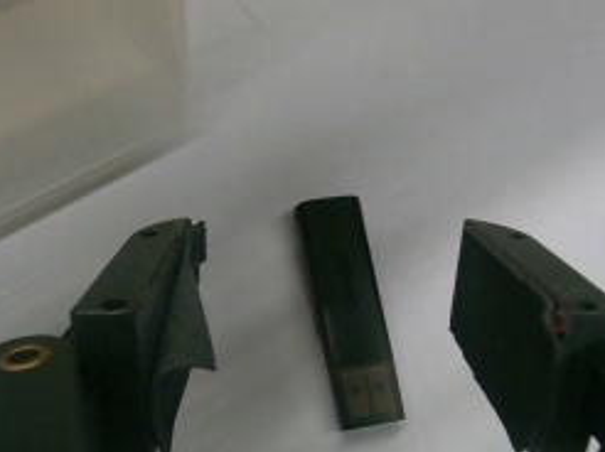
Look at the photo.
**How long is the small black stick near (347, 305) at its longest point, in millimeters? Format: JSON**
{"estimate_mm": 60}

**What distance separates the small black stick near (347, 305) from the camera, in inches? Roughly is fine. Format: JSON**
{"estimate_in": 5}

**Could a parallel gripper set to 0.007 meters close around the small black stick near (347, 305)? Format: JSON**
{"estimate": false}

